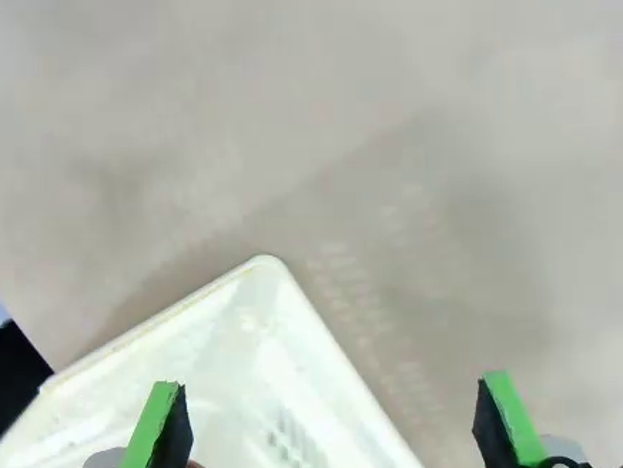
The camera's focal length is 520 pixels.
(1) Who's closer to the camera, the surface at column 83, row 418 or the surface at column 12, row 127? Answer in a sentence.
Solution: Weighing the surface at column 83, row 418 against the surface at column 12, row 127 for camera distance, the nearer is the surface at column 83, row 418.
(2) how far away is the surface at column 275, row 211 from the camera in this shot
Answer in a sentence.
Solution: The scene depth at the surface at column 275, row 211 is 13.4 inches.
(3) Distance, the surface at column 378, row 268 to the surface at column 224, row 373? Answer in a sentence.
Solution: Measured point to point, the surface at column 378, row 268 and the surface at column 224, row 373 are 6.2 inches apart.
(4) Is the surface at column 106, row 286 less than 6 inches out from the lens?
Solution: No.
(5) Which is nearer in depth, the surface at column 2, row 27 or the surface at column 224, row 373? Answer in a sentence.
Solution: Of the surface at column 2, row 27 and the surface at column 224, row 373, the lower depth value goes to the surface at column 224, row 373.
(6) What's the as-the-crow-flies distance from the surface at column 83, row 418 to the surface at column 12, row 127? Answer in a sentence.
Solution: The direct distance between the surface at column 83, row 418 and the surface at column 12, row 127 works out to 8.5 inches.
